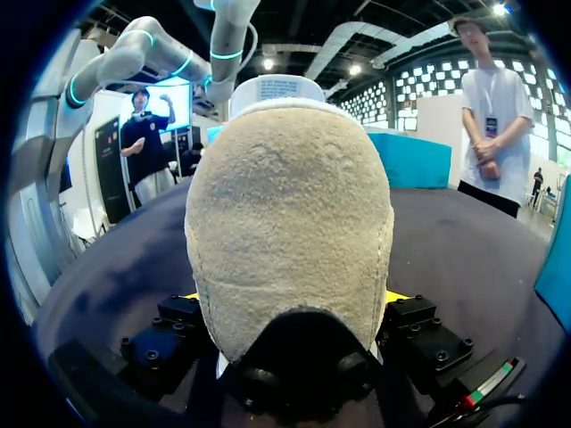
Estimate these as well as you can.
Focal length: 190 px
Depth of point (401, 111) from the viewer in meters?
4.51
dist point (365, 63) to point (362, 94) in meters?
1.51
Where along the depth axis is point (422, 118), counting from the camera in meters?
3.93
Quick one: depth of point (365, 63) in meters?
4.08
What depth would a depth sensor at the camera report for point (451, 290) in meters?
0.12
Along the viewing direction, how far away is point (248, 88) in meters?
0.11
